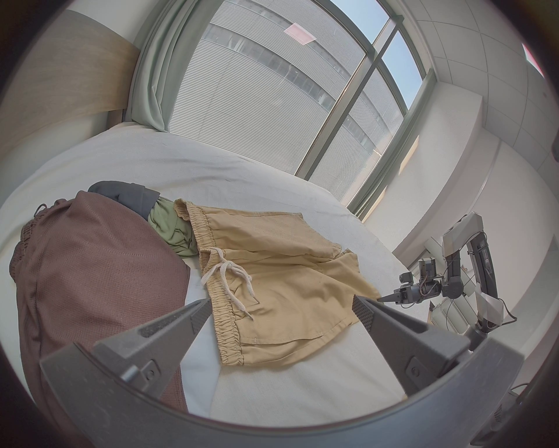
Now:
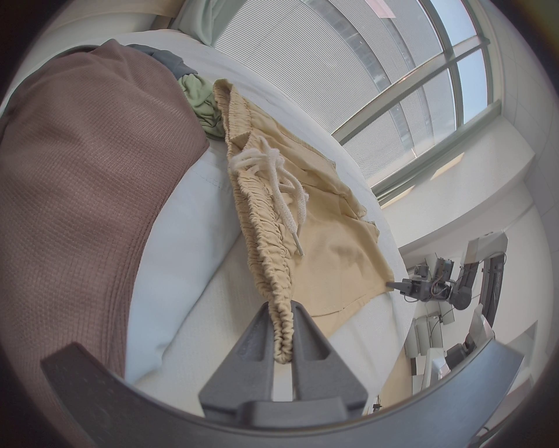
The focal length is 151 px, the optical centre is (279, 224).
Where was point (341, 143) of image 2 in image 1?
[308, 176]
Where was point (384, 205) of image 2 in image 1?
[365, 218]
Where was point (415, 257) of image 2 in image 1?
[413, 250]
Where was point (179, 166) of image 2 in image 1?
[178, 307]
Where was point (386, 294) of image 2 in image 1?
hidden
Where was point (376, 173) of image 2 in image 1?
[348, 190]
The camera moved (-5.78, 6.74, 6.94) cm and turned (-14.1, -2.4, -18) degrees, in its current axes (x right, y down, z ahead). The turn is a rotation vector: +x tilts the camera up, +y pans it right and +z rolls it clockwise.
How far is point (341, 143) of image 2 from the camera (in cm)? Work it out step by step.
Same point in image 1: (308, 176)
Lens distortion: too large to triangulate
Depth by eye ≈ 129.4 cm
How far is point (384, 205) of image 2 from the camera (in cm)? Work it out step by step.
Same point in image 1: (365, 218)
Lens distortion: too large to triangulate
Depth by eye ≈ 185.8 cm
